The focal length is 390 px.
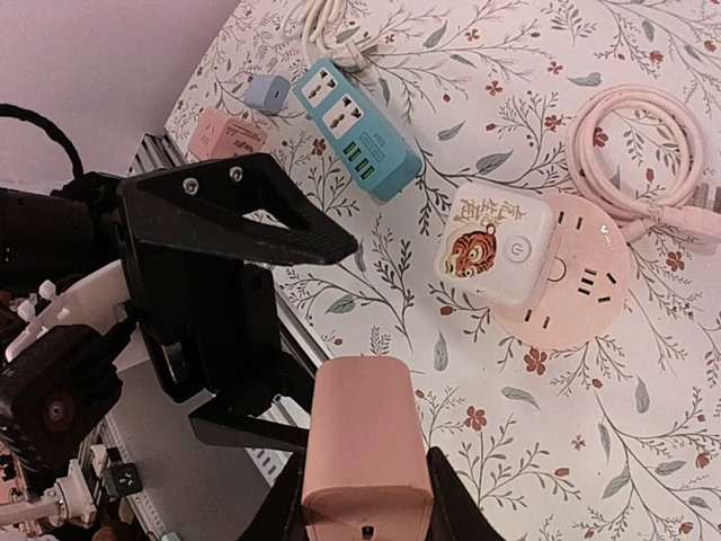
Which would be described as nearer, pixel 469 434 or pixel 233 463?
pixel 469 434

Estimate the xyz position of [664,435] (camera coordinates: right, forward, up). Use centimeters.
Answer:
(20.8, 19.0, -11.5)

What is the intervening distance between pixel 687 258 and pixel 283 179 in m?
0.26

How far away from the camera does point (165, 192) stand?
11.4 centimetres

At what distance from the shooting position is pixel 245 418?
6.29 inches

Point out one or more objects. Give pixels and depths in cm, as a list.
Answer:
- socket [586, 295]: 20.9 cm

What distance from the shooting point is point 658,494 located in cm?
18.3

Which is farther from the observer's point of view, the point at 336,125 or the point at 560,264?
the point at 336,125

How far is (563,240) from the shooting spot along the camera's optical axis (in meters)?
0.22

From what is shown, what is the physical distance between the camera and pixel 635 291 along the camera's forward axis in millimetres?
214

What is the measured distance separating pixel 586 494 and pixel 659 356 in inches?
4.40

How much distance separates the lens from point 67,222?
161 mm

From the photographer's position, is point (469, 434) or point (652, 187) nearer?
point (652, 187)

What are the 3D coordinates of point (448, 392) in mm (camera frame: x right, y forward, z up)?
(67, 280, -95)

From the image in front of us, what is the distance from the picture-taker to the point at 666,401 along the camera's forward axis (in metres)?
0.19

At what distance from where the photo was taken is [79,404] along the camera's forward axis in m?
0.11

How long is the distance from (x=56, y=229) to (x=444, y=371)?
274 millimetres

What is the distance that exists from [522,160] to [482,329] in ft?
0.43
